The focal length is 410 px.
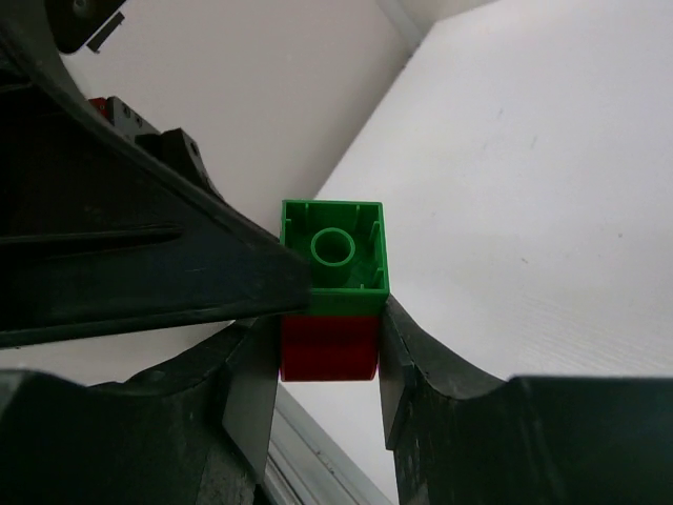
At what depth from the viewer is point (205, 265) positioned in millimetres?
103

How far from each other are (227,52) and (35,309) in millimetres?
686

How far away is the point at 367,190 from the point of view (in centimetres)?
63.0

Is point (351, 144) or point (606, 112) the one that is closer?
point (606, 112)

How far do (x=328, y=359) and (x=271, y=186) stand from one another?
65.1 centimetres

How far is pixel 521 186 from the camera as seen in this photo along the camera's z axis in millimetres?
430

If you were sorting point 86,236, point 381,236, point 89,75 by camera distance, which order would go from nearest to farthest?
point 86,236, point 381,236, point 89,75

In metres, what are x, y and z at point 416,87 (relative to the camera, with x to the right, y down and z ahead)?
(0.123, -0.280, 0.712)

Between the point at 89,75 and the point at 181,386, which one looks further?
the point at 89,75

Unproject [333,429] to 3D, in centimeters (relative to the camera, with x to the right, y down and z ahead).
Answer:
(-1.2, 18.4, 41.9)

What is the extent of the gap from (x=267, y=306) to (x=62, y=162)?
0.06 meters

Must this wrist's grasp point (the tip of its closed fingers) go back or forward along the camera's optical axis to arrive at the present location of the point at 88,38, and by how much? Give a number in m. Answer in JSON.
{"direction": "forward", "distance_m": 0.026}

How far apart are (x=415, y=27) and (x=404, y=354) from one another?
0.91 m

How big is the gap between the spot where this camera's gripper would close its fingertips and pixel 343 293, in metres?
0.03

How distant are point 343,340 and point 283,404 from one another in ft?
1.32

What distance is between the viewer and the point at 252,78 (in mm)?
707

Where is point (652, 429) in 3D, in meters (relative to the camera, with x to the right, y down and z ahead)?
(0.023, 0.014, 0.031)

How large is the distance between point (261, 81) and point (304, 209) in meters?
0.66

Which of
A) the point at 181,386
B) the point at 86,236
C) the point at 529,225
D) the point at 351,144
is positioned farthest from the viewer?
the point at 351,144

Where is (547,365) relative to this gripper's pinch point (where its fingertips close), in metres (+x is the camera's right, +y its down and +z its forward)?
(0.159, 0.069, 0.163)

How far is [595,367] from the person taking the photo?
289 millimetres

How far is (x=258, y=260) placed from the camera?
0.10m

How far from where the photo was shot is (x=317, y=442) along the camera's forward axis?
426 millimetres

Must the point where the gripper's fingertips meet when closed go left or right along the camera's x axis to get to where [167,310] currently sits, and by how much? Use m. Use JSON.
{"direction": "left", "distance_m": 0.037}

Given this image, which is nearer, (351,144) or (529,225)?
(529,225)

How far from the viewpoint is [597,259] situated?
0.33 metres

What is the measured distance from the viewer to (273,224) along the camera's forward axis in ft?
2.52
